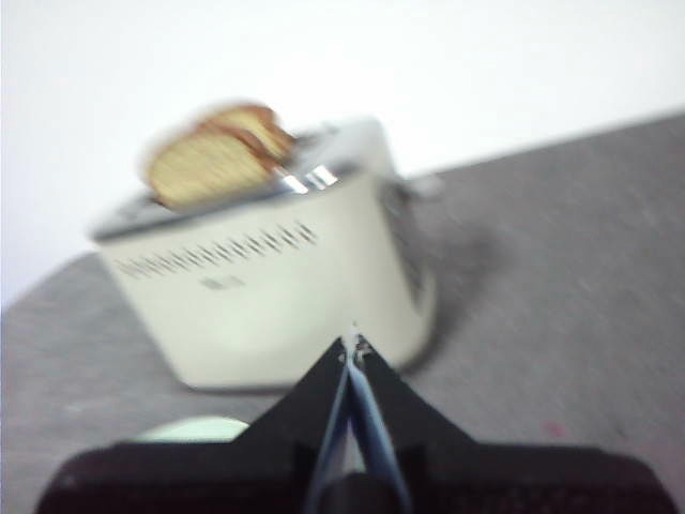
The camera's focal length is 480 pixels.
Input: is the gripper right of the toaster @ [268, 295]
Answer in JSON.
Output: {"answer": true}
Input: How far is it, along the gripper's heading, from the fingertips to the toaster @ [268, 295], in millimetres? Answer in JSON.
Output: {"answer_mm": 209}
